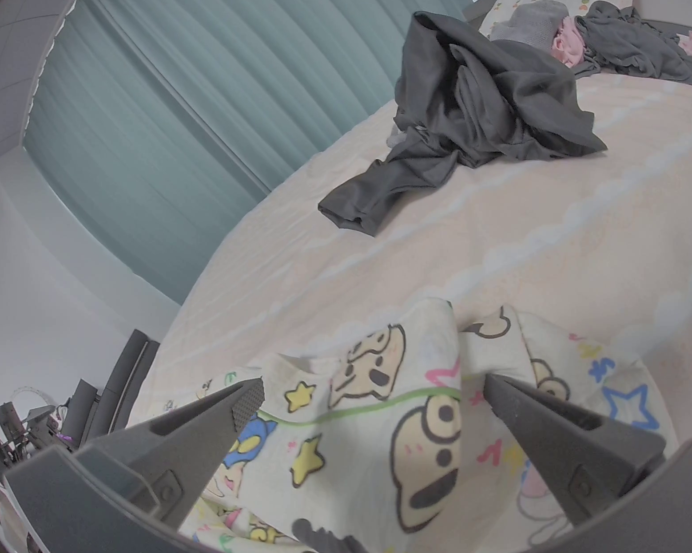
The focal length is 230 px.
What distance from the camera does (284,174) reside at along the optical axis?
4.423 feet

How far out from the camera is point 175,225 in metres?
1.574

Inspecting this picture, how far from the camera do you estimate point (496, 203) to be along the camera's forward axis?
0.142 meters

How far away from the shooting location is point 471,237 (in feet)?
0.462

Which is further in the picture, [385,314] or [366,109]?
[366,109]

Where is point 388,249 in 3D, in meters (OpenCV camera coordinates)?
(0.036, -0.023, 0.191)

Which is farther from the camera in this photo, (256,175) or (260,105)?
(256,175)

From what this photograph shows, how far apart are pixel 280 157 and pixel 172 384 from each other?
1.295 metres

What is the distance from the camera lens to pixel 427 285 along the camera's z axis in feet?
0.465

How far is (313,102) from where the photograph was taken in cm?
107.7

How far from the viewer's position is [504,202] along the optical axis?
13.8 cm

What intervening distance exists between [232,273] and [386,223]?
0.463m

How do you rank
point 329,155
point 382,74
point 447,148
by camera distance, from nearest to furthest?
point 447,148 < point 329,155 < point 382,74

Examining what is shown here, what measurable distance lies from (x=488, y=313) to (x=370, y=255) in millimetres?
117

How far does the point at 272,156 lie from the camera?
1.272m

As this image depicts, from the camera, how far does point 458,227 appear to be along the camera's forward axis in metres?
0.153

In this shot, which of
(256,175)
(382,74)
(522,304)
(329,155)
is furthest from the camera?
(256,175)

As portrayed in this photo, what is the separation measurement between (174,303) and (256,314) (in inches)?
95.78

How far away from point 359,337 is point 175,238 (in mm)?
2089

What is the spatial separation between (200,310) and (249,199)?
111.0 cm

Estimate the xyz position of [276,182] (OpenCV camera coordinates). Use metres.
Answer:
(-0.449, -0.593, 1.385)

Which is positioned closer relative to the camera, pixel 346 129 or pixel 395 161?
pixel 395 161

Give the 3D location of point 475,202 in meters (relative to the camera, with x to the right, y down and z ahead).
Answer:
(0.101, -0.058, 0.157)
